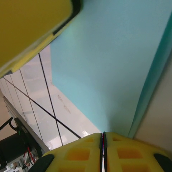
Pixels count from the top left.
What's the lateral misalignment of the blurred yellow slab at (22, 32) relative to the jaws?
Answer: left: 2.4 centimetres
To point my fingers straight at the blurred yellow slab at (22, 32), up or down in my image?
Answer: up
